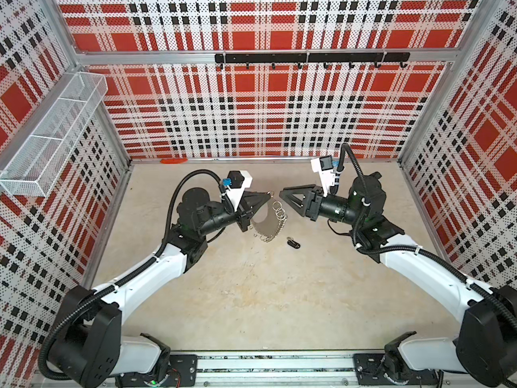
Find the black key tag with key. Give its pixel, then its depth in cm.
(291, 242), 99.0 cm
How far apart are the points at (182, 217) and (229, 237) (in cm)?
42.1
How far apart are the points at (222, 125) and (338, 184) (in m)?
0.643
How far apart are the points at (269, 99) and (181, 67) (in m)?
0.327
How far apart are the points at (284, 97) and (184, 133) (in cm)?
43.2
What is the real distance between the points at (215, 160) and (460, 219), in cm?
93.9
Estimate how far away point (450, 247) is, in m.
1.001
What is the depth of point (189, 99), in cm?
108.0
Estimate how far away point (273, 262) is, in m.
0.950
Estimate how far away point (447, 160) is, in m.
1.005
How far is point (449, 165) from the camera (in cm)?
99.6
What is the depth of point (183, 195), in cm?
61.7
